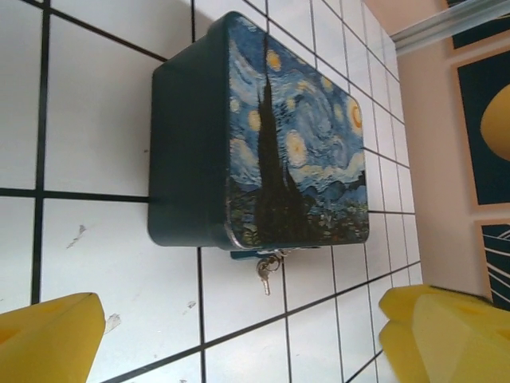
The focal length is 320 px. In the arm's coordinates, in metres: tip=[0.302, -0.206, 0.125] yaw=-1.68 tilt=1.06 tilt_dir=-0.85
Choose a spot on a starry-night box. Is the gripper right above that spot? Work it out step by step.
Starry-night box: at (287, 136)
Going straight down, the gripper lands at: (89, 290)
Error right in the picture ≈ 0.074 m
Error up in the picture ≈ 0.090 m
Picture right, in the arm's axes = (cos(yaw), sin(yaw)) = (cos(-1.68), sin(-1.68)) = (-0.109, -0.994)
Picture up, in the arm's axes = (-sin(yaw), cos(yaw)) = (0.994, -0.109)
Move = error right × picture right + error up × picture up = 0.074 × (-0.109, -0.994) + 0.090 × (0.994, -0.109) = (0.081, -0.083) m
Goal = tip + move = (0.302, -0.206) + (0.081, -0.083) = (0.383, -0.289) m
Length of the move = √(0.081² + (-0.083)²) = 0.116 m
Lined up (within 0.02 m)? 0.116 ≥ 0.02, so no
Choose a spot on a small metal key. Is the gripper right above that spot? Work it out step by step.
Small metal key: at (265, 274)
Going straight down, the gripper lands at: (89, 290)
Error right in the picture ≈ 0.148 m
Error up in the picture ≈ 0.007 m
Picture right, in the arm's axes = (cos(yaw), sin(yaw)) = (cos(-1.68), sin(-1.68)) = (-0.109, -0.994)
Picture up, in the arm's axes = (-sin(yaw), cos(yaw)) = (0.994, -0.109)
Move = error right × picture right + error up × picture up = 0.148 × (-0.109, -0.994) + 0.007 × (0.994, -0.109) = (-0.009, -0.148) m
Goal = tip + move = (0.302, -0.206) + (-0.009, -0.148) = (0.293, -0.354) m
Length of the move = √((-0.009)² + (-0.148)²) = 0.148 m
Lined up (within 0.02 m)? 0.148 ≥ 0.02, so no
